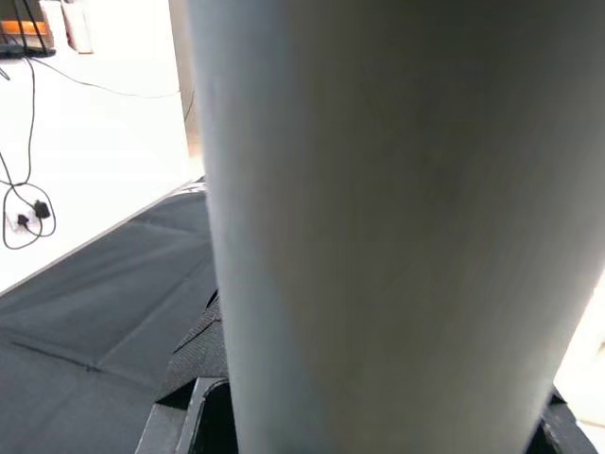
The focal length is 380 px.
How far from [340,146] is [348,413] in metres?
0.04

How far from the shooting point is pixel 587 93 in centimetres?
4.1

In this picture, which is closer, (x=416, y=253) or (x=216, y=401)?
(x=416, y=253)

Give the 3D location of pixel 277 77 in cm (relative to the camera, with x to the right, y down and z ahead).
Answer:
(-0.3, -1.6, 4.2)

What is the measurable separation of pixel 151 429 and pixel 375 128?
0.06 metres

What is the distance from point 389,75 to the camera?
3.9 cm

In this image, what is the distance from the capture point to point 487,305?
48mm

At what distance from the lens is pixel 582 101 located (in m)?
0.04

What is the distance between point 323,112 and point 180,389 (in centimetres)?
5.3

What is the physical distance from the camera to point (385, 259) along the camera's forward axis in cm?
4.6

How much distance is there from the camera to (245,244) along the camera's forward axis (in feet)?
0.17

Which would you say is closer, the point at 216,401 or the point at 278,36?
the point at 278,36

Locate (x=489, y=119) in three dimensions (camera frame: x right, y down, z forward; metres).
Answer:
(0.020, -0.011, 0.041)

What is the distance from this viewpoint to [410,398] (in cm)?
5.5

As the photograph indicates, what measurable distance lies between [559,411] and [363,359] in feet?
0.12

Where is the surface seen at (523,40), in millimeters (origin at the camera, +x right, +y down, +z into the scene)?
(22, -18, 38)

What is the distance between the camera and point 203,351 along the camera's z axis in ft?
0.23

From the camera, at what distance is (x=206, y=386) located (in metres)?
0.07

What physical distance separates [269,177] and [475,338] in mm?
34

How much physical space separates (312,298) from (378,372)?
0.01 metres
